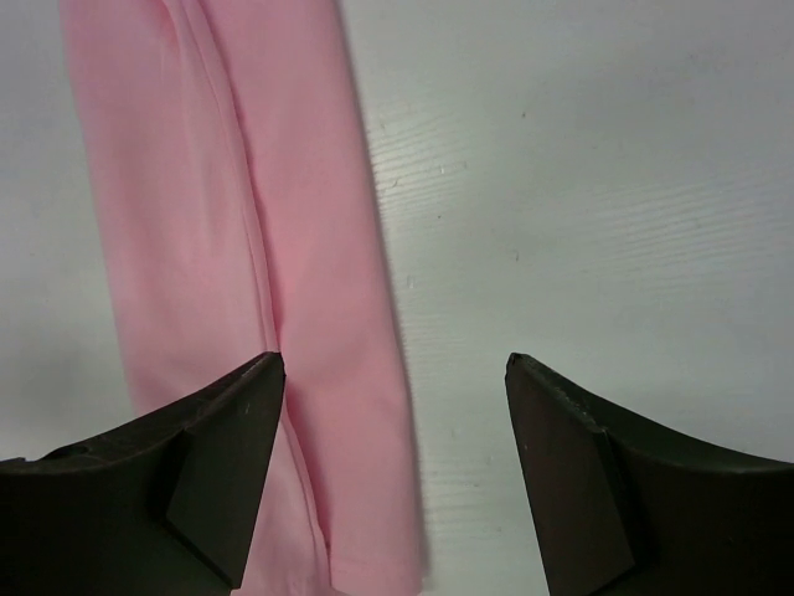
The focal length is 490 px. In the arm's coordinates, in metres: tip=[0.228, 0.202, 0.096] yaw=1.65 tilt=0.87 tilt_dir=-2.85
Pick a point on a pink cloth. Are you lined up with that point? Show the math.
Pink cloth: pixel (225, 142)
Spot straight below the gripper: (443, 335)
Offset right in the image ≈ -0.122 m
Offset up in the image ≈ 0.105 m
Image right, in the arm's axes = (cos(yaw), sin(yaw)) = (cos(1.65), sin(1.65)) = (-0.079, 0.997)
Image up, in the arm's axes = (-sin(yaw), cos(yaw)) = (-0.997, -0.079)
Move = offset right × image right + offset up × image up = -0.122 × (-0.079, 0.997) + 0.105 × (-0.997, -0.079) = (-0.095, -0.130) m
Target = tip + move = (0.228, 0.202) + (-0.095, -0.130) = (0.133, 0.072) m
Length of the move = √((-0.095)² + (-0.130)²) = 0.161 m
Lined up (within 0.02 m)? 0.161 ≥ 0.02, so no
